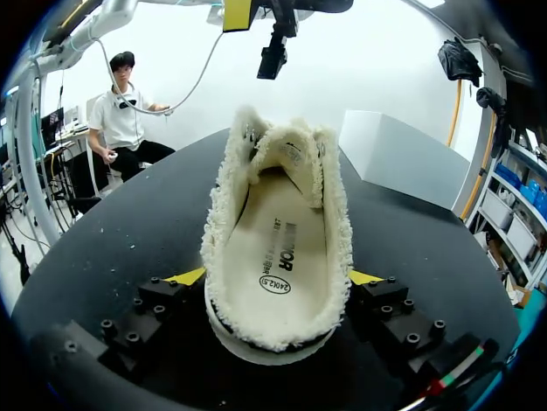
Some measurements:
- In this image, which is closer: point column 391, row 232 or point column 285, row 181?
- Point column 285, row 181
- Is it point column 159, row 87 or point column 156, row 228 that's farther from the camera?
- Point column 159, row 87
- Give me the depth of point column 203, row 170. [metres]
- ~0.265 metres
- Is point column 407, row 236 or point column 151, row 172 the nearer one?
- Point column 407, row 236
